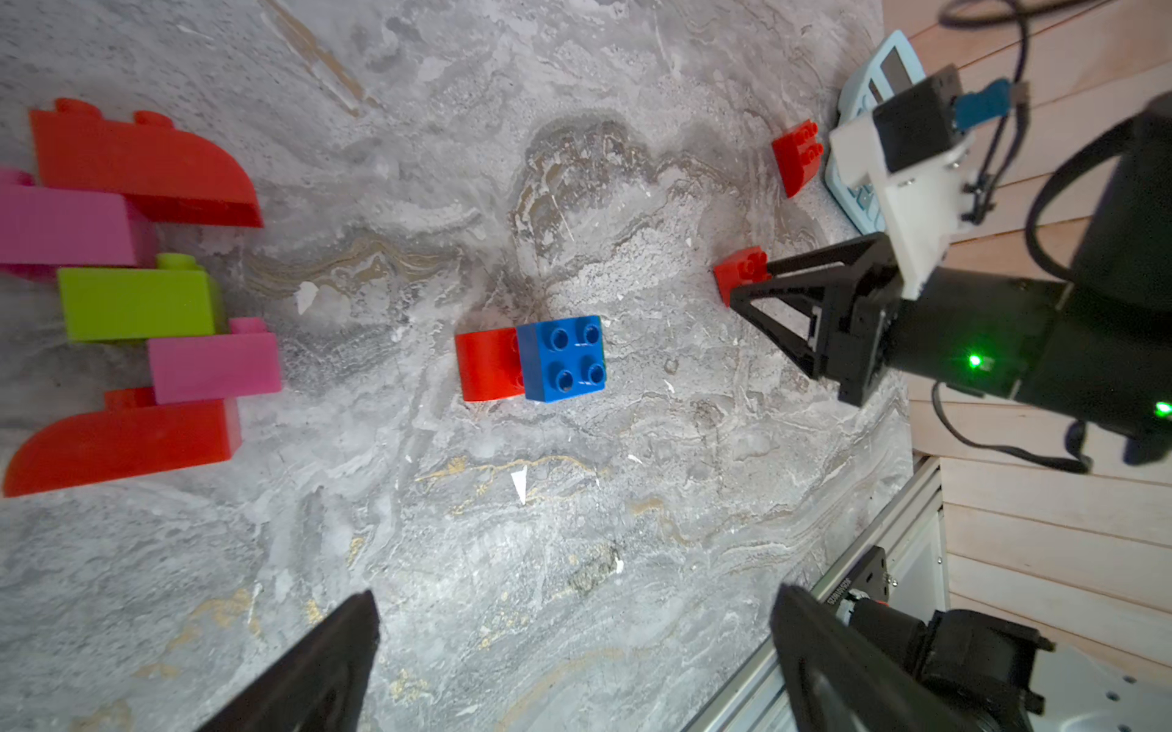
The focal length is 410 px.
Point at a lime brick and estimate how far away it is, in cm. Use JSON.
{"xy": [119, 303], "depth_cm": 12.0}
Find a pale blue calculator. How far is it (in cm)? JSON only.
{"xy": [893, 69], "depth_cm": 39.8}
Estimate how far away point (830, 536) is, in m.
0.420
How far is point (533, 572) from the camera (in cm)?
23.2
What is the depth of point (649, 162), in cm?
27.1
